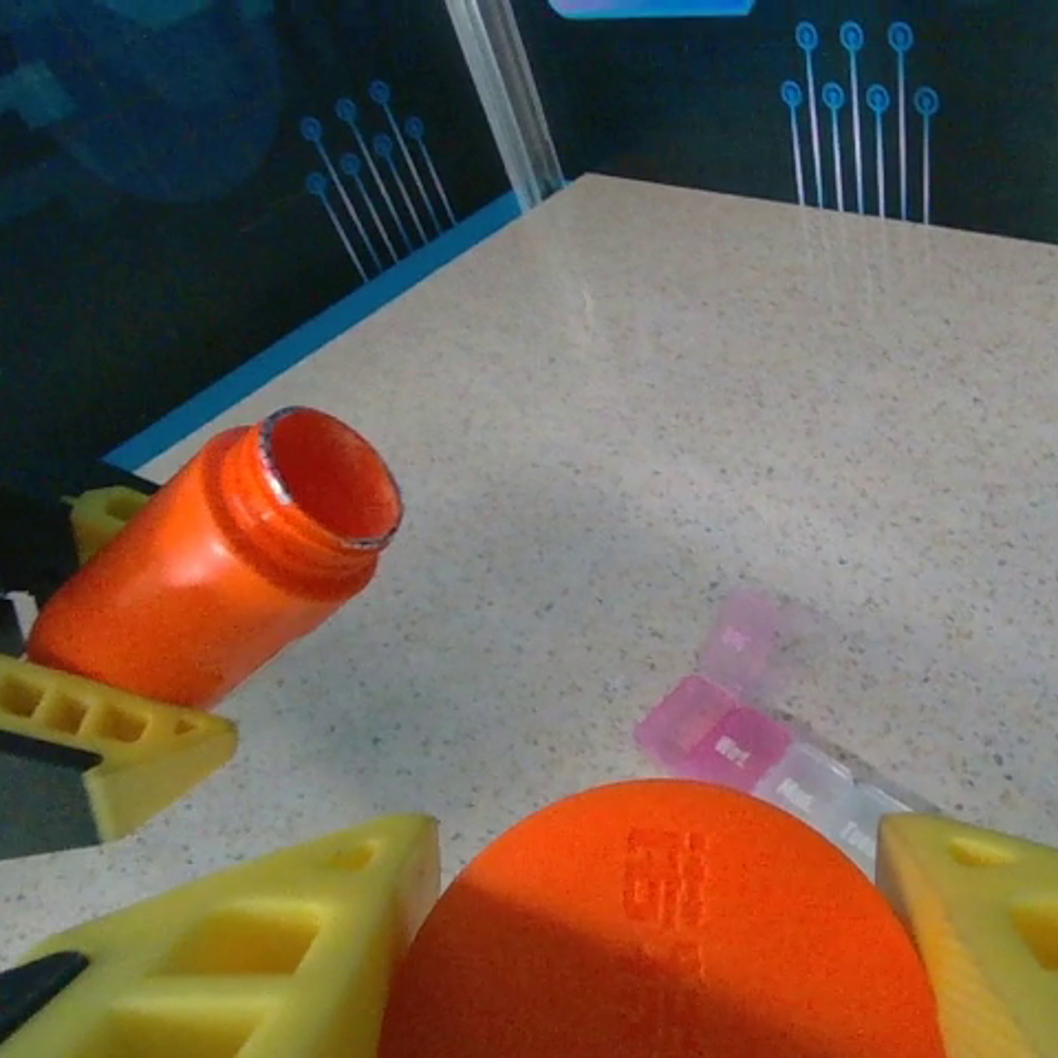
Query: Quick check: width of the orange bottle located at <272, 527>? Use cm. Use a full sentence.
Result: The breadth of the orange bottle located at <272, 527> is about 4.8cm.
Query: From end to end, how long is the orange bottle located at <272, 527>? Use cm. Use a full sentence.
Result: The longest measurement of the orange bottle located at <272, 527> is around 9.0cm.
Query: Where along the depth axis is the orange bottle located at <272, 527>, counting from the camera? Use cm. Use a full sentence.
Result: The camera is separated from the orange bottle located at <272, 527> by 20.0cm.
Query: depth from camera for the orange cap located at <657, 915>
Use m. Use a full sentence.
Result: The orange cap located at <657, 915> appears at a camera distance of 0.078m.
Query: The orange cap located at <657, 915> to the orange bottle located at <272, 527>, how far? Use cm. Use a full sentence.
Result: From the orange cap located at <657, 915> to the orange bottle located at <272, 527> it is 15.5cm.
